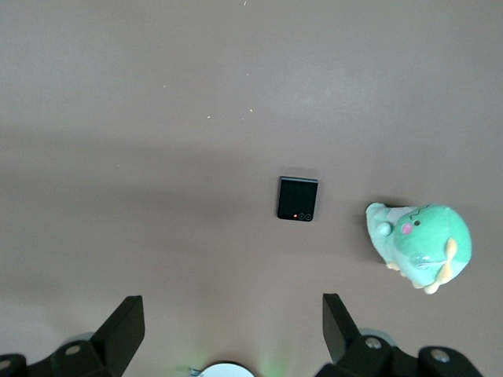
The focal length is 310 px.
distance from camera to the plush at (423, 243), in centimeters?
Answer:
43 centimeters
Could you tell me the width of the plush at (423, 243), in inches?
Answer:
6 inches
